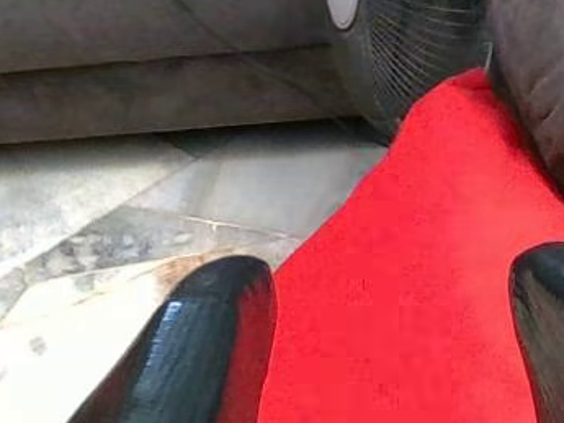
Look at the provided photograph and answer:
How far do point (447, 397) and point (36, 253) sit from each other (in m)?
0.797

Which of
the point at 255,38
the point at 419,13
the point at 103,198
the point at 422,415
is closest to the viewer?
the point at 422,415

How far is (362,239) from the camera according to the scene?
35.0cm

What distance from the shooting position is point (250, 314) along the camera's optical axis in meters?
0.083

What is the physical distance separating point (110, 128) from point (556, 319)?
953 millimetres

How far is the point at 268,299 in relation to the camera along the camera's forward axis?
3.87 inches

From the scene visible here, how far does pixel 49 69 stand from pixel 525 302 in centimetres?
91.0

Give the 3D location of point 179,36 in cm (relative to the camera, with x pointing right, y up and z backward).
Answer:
(-13.0, 22.3, -86.0)

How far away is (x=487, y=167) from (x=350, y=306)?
0.100 m

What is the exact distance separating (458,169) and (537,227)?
0.191ft

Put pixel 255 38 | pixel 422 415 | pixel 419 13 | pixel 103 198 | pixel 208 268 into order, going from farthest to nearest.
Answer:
pixel 103 198 > pixel 255 38 > pixel 419 13 > pixel 422 415 > pixel 208 268

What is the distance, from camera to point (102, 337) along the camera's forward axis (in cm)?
82.8

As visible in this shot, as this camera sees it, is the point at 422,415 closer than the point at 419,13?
Yes

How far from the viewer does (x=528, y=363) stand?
97 mm

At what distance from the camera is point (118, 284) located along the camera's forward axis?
88.4 cm

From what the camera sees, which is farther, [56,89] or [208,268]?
[56,89]

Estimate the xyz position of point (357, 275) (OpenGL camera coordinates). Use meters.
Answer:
(0.038, -0.032, -0.333)

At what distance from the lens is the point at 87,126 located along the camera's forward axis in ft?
3.219

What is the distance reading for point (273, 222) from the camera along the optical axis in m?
0.942

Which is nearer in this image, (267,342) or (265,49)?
(267,342)

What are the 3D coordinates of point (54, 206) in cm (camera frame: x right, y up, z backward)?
(-33.1, 0.7, -100.6)

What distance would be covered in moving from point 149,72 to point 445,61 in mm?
451

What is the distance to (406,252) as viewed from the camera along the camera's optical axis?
1.031 ft
